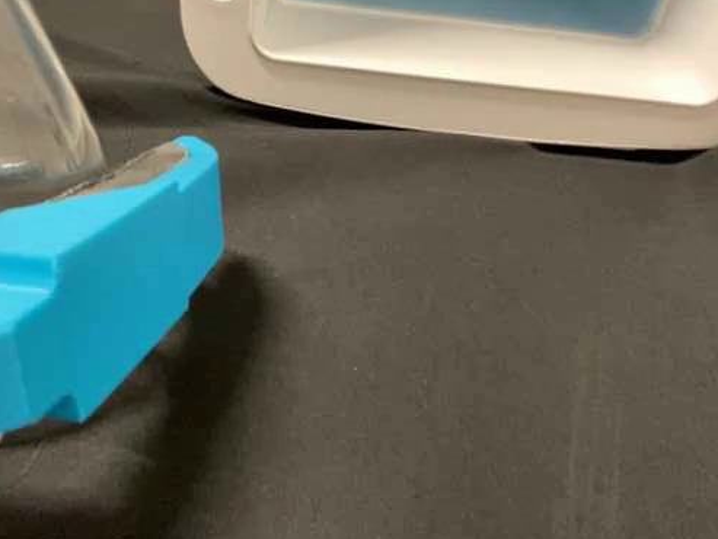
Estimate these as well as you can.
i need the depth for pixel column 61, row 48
approximately 32.1 cm
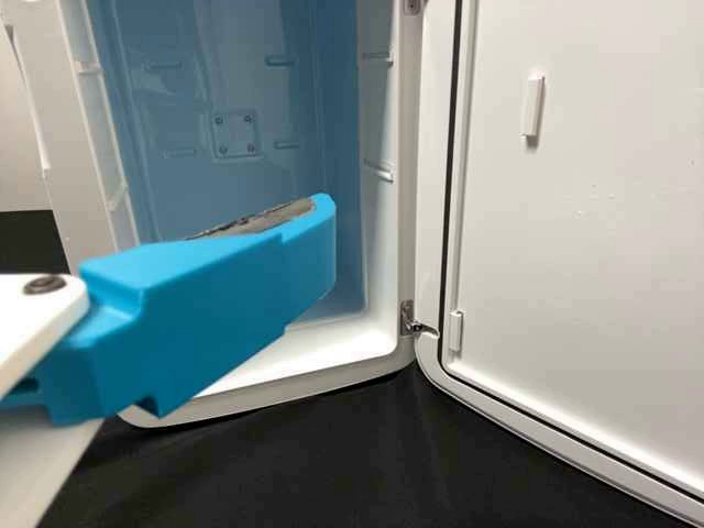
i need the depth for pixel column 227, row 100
approximately 50.6 cm
